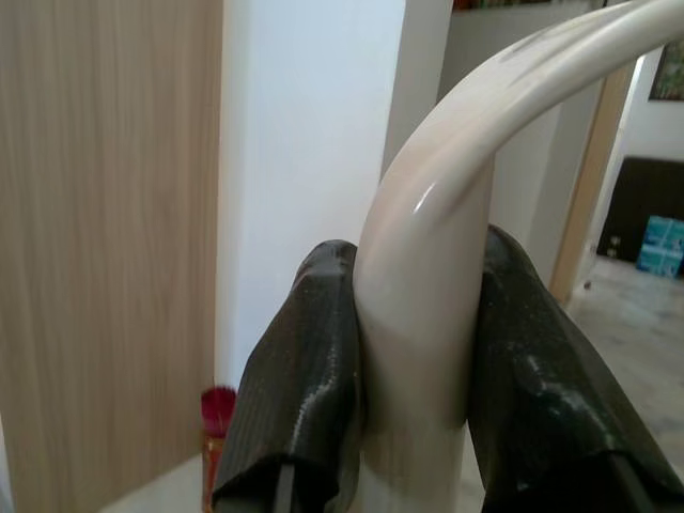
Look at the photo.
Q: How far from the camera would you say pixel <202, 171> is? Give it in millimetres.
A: Close to 951 mm.
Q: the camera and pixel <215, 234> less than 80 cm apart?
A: nope
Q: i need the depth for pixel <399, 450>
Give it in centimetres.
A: Looks like 7.5 cm.
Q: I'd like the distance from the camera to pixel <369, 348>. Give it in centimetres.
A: I'd estimate 6.8 cm.
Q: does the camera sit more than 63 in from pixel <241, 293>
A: nope
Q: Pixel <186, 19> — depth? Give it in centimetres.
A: I'd say 84.6 cm.
